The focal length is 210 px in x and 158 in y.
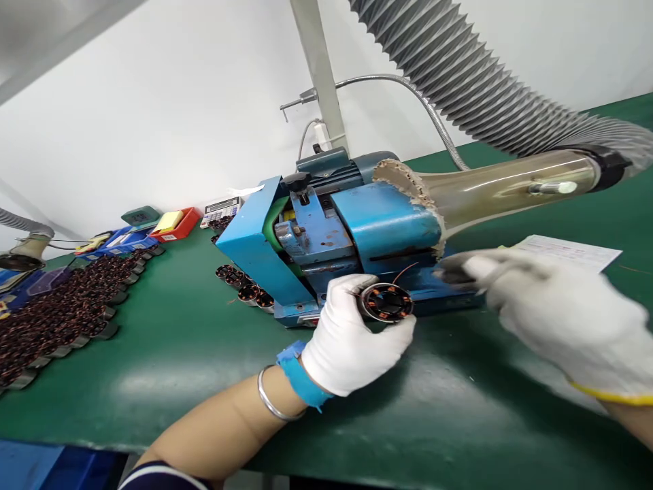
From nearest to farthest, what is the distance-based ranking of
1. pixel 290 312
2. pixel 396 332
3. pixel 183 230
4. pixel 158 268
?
pixel 396 332 < pixel 290 312 < pixel 158 268 < pixel 183 230

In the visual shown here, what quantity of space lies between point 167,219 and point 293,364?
2.687ft

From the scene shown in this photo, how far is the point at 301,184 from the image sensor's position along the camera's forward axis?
0.30m

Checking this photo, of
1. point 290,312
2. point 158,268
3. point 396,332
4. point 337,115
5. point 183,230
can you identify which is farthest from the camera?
point 183,230

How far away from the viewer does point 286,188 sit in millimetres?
307

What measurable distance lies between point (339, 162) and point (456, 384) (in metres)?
0.49

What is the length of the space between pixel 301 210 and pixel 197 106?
124.8cm

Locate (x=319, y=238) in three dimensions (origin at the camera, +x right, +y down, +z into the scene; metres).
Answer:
(-0.009, -0.010, 0.251)

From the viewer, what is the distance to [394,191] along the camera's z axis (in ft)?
0.91

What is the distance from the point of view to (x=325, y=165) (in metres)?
0.41

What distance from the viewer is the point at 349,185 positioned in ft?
1.39

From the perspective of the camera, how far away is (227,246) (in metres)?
0.20

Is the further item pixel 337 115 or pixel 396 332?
pixel 337 115

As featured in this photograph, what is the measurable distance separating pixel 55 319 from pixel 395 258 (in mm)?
863

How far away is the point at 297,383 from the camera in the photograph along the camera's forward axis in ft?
0.64

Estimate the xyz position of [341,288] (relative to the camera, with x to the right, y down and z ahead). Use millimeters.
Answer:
(12, 53, 208)

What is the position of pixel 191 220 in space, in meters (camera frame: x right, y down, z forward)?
(-0.523, -0.131, 0.739)

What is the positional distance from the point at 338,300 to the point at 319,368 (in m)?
0.08

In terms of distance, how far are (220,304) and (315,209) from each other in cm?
51.0

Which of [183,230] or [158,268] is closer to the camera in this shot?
[158,268]

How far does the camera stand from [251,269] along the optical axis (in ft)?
0.76

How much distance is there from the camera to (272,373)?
0.22 meters

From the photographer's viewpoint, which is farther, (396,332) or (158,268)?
(158,268)
